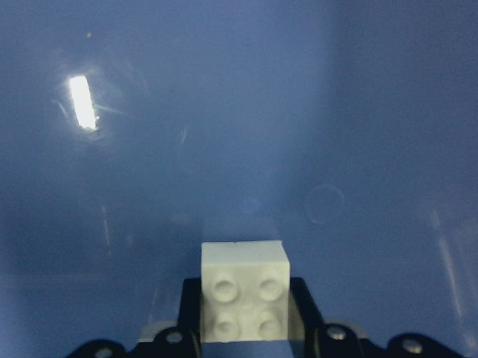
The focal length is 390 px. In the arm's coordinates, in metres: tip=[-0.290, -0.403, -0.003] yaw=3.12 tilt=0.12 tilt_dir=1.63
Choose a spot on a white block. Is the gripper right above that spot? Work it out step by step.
White block: pixel (245, 274)
Going straight down, the gripper lands at: (242, 302)
Error right in the picture ≈ 0.001 m
Error up in the picture ≈ 0.021 m
Picture right, in the arm's axes = (cos(yaw), sin(yaw)) = (cos(3.12), sin(3.12)) = (-1.000, 0.022)
Picture up, in the arm's axes = (-sin(yaw), cos(yaw)) = (-0.022, -1.000)
Move = error right * picture right + error up * picture up = 0.001 * (-1.000, 0.022) + 0.021 * (-0.022, -1.000) = (-0.001, -0.021) m
Goal = tip + move = (-0.290, -0.403) + (-0.001, -0.021) = (-0.291, -0.424) m
Distance to move = sqrt((-0.001)^2 + (-0.021)^2) = 0.021 m
Lined up (within 0.02 m)? 0.021 >= 0.02, so no
